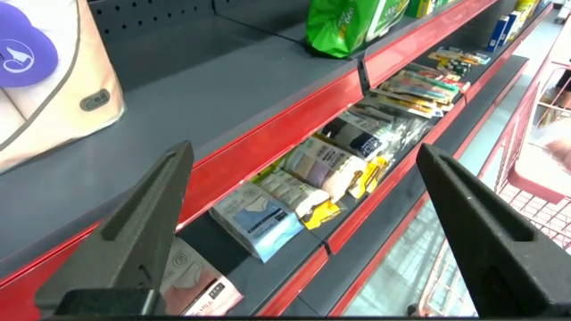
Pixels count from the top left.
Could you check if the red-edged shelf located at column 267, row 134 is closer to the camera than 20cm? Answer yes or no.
no
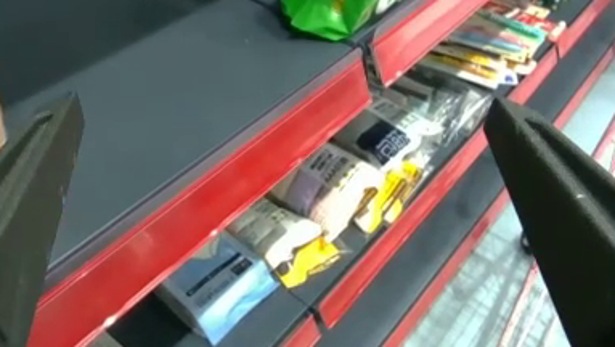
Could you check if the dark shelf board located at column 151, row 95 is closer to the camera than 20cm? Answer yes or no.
no
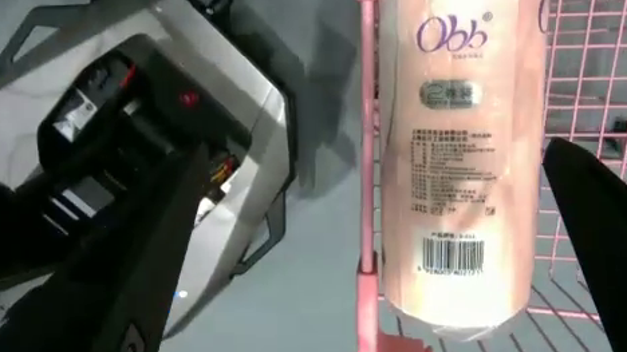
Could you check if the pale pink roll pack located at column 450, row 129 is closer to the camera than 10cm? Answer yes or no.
no
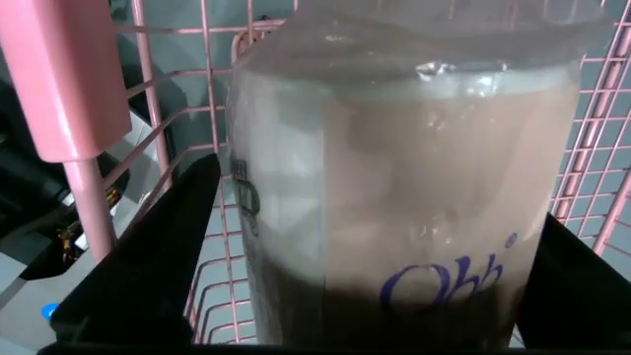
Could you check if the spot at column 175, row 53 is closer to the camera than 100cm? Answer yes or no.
yes
